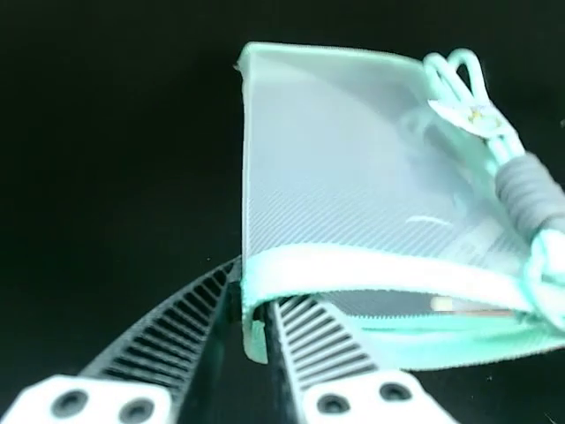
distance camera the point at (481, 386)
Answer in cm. The point at (481, 386) appears at a camera distance of 28.6 centimetres.
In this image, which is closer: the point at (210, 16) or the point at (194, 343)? Comparing how far the point at (210, 16) and the point at (194, 343) are from the camera, the nearer is the point at (194, 343).
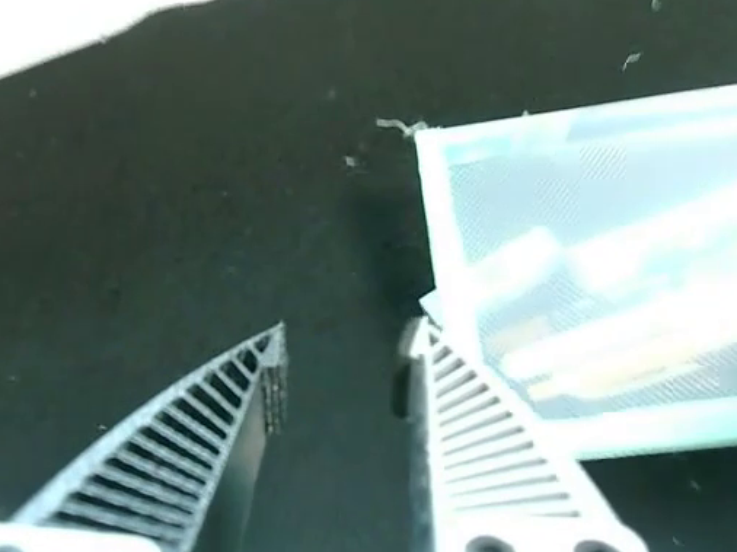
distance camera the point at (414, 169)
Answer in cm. The point at (414, 169) appears at a camera distance of 34.1 centimetres.
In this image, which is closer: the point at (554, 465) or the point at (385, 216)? Comparing how far the point at (554, 465) and the point at (385, 216) are from the camera, the nearer is the point at (554, 465).
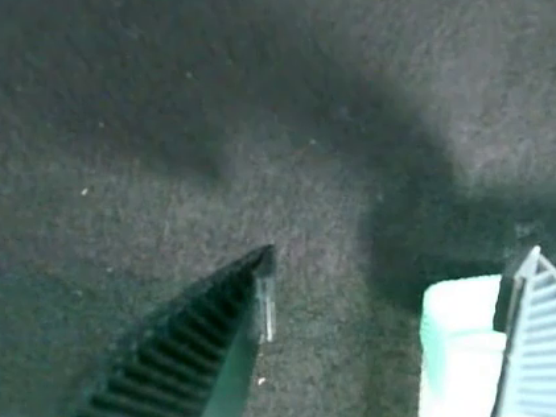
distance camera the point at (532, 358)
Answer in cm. The point at (532, 358) appears at a camera distance of 9.5 centimetres.
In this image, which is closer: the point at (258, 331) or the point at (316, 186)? Comparing how far the point at (258, 331) and the point at (316, 186) are from the camera, the nearer is the point at (258, 331).
